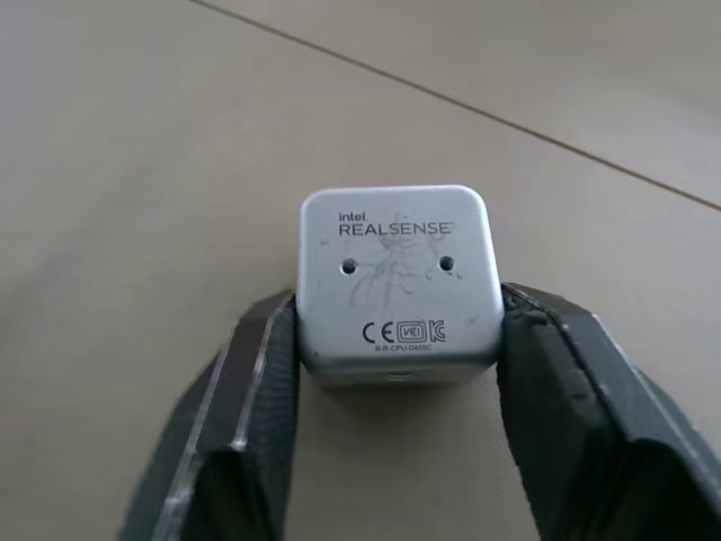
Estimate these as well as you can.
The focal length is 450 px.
Q1. If I'm looking through this camera, how far away is the spot at (170,265)? (Unit: mm)
A1. 115

Q2. Can you tell if the spot at (631,223) is closer to the camera than the spot at (308,310)?
A2. no

Q3. Give me the depth of the spot at (407,216). (Unit: mm)
A3. 97

Q4. What's the depth to the spot at (242,18)? (Unit: mm)
A4. 167

Q5. Guess how far the spot at (480,152) is from the lens. (Unit: mm)
A5. 140

Q6. Tell me the distance from the camera to the spot at (305,322). (Unit: mm)
A6. 87

Q7. How far from the spot at (631,223) is the spot at (305,322)? (Unit: mm)
A7. 104

